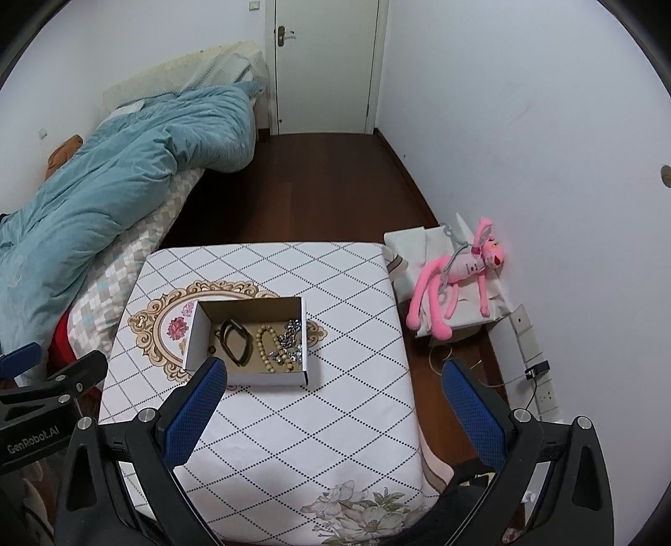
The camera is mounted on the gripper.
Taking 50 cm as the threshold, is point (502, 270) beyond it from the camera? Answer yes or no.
yes

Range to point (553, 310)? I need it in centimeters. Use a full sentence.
From where the picture was taken, point (553, 310) is about 51.5 cm away.

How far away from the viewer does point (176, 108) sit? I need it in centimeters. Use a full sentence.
The range from the camera to point (176, 108) is 108.2 cm.

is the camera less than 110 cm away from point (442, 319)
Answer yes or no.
yes

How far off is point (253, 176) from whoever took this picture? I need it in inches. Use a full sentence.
From where the picture was taken, point (253, 176) is about 60.6 in away.

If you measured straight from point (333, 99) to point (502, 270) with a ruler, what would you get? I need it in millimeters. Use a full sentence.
The actual distance between point (333, 99) and point (502, 270) is close to 1925 mm.

